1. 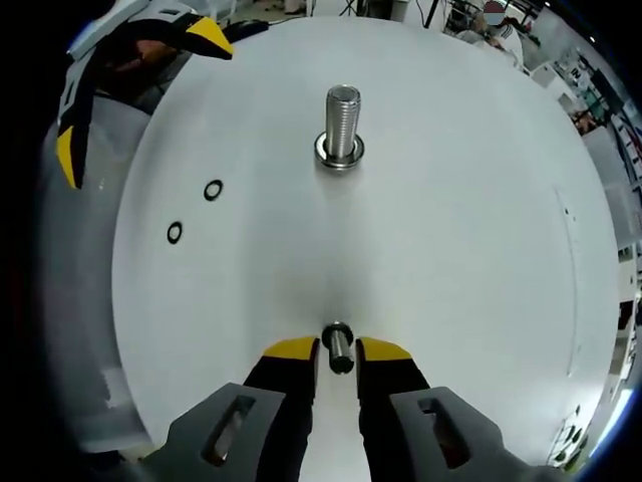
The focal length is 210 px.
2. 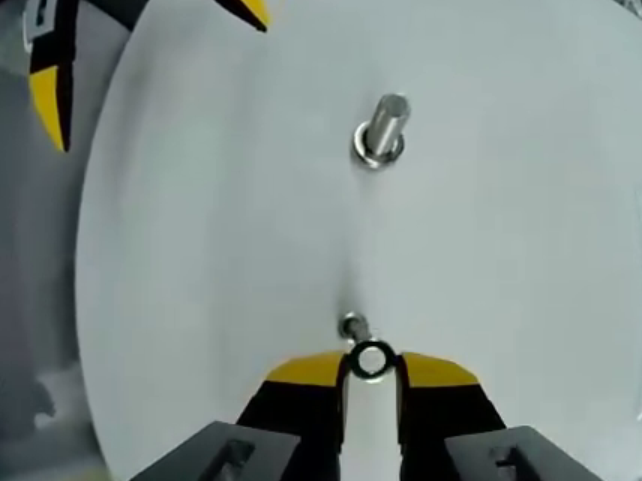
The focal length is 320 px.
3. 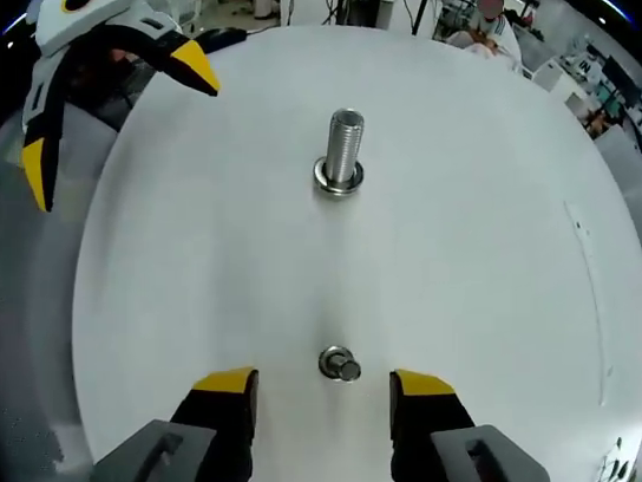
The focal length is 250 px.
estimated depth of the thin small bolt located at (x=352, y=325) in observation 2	202mm
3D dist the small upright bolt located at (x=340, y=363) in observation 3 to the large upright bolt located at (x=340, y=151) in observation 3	121mm
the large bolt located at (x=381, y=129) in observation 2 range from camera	177mm
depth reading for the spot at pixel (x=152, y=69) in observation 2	234mm
